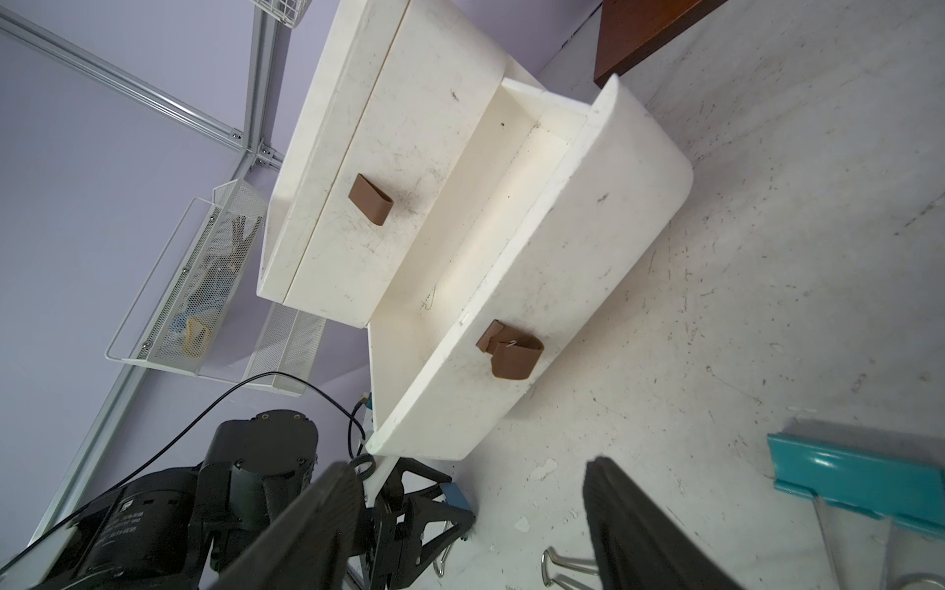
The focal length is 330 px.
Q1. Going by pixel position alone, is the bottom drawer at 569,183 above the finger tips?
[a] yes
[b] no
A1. a

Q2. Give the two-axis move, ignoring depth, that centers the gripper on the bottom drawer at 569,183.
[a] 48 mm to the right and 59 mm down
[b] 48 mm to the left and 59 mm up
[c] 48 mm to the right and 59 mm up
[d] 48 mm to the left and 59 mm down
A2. c

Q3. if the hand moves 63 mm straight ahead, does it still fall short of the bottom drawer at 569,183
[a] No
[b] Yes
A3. b

